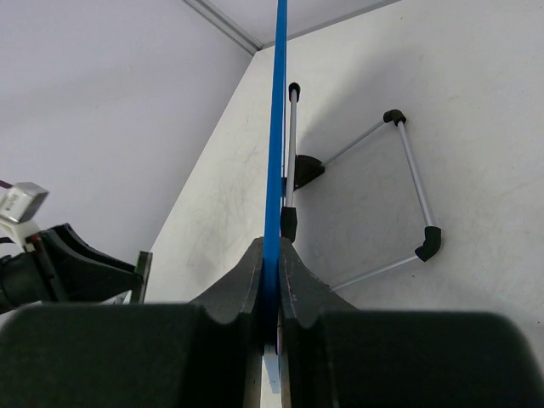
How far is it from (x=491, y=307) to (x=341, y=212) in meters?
0.160

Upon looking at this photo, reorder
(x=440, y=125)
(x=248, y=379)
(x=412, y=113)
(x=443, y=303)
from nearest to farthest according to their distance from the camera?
(x=248, y=379) → (x=443, y=303) → (x=440, y=125) → (x=412, y=113)

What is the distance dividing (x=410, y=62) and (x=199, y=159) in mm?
545

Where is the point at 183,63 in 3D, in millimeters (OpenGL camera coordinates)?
(-206, 333, -756)

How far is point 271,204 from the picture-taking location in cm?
12.8

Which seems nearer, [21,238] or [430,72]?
[430,72]

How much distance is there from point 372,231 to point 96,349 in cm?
28.2

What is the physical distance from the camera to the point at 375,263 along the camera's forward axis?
0.276m

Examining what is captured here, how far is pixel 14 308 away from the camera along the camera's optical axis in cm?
37.0

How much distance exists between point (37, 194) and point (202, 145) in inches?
19.44

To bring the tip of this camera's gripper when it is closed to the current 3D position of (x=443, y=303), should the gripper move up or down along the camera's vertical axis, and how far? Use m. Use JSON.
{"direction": "down", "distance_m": 0.046}

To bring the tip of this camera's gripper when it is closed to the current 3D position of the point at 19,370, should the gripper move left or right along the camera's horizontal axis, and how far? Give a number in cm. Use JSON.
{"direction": "left", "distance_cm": 2.1}

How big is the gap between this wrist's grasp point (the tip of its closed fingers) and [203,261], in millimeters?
412

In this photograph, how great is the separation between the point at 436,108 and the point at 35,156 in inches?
29.35

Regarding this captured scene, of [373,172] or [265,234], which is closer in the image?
[265,234]

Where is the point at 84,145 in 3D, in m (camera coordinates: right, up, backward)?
(-0.408, 0.136, -0.713)

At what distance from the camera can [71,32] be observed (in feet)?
2.130

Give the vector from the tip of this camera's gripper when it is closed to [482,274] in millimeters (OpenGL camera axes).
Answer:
(135, -24, -60)

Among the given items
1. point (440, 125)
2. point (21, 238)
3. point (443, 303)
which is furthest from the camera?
point (21, 238)

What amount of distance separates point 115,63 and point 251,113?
32.1 cm

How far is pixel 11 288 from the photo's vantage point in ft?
1.183

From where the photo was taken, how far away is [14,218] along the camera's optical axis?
35.1 centimetres

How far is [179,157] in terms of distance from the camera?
2.662ft

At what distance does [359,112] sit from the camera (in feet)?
1.242

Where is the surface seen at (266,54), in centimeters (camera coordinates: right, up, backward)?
(-1.4, 33.6, -72.1)

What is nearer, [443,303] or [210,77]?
[443,303]

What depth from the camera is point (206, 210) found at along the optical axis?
0.618 metres
